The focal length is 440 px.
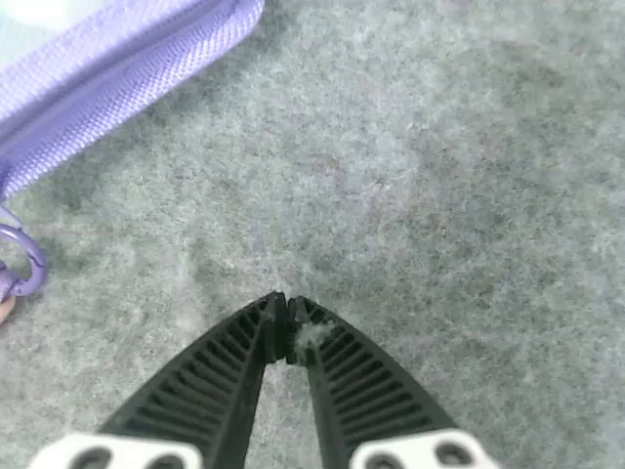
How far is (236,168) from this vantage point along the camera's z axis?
0.147 m

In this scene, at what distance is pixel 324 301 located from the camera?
14.0 centimetres

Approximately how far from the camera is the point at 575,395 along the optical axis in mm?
134

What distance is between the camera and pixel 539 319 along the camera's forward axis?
0.451 feet

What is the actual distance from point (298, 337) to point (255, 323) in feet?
0.040

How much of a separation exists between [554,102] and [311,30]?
0.282ft

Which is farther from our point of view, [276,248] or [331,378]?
[276,248]

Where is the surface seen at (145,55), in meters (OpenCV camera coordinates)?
(-0.052, -0.052, 0.129)

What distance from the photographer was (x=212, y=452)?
76mm

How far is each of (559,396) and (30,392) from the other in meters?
0.163

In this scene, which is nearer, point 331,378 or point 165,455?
point 165,455

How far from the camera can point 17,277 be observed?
141 millimetres

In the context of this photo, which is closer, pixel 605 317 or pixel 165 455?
pixel 165 455

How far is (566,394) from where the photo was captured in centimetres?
13.4

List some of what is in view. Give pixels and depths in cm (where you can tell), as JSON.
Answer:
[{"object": "pouch", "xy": [108, 68], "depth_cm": 12.3}, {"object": "ring", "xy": [21, 265]}]

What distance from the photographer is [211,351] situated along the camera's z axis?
106mm

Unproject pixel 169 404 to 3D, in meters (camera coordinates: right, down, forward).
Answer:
(-0.030, 0.033, 0.087)

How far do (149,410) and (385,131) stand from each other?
108 mm
